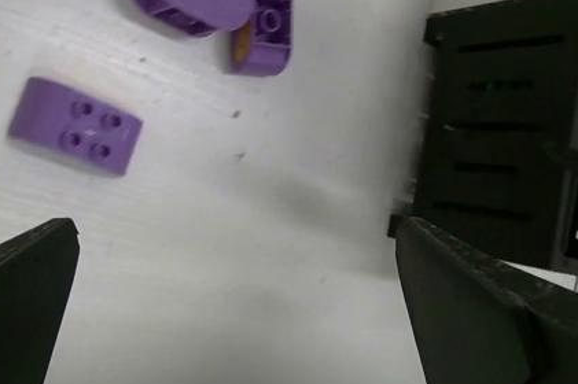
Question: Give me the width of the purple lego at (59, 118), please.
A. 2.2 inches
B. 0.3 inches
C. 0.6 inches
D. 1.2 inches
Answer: D

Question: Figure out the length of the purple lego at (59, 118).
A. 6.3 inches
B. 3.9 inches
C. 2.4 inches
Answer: C

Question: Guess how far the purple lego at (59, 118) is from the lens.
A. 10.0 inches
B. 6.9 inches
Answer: A

